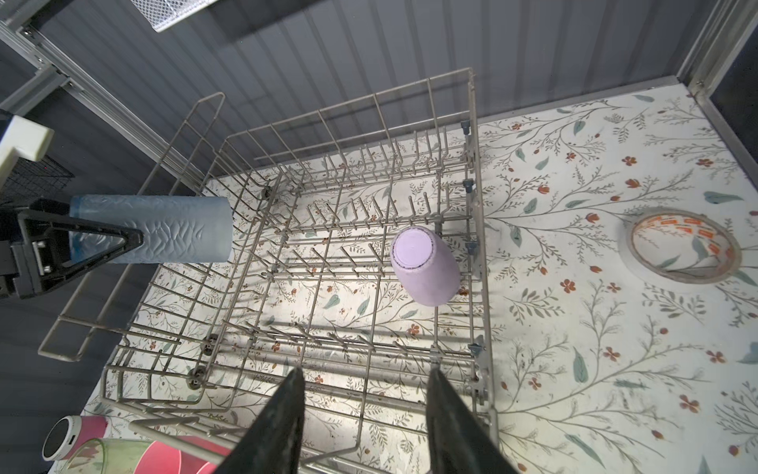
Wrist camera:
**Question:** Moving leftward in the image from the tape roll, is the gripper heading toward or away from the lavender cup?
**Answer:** toward

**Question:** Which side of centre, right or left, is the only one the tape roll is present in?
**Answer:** right

